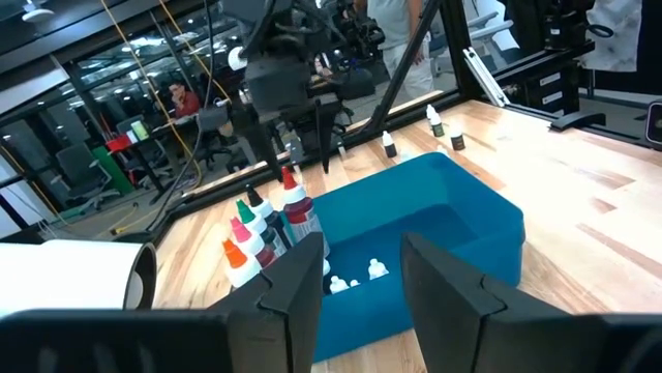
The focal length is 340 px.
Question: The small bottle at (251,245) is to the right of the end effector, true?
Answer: no

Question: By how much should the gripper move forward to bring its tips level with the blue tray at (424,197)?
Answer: 30.1 cm

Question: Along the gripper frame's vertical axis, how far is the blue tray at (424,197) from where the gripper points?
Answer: 9.9 cm down

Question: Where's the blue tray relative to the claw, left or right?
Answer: right

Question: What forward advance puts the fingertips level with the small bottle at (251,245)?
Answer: 17.2 cm

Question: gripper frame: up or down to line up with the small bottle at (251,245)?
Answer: down

